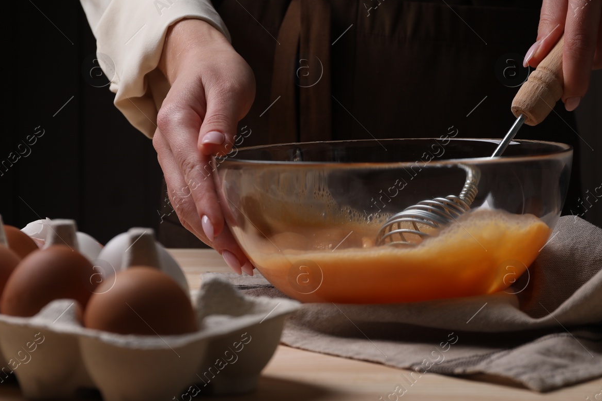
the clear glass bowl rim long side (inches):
9
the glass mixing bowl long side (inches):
8
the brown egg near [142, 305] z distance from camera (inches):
23
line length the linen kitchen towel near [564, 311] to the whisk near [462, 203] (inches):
4
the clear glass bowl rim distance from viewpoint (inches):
29
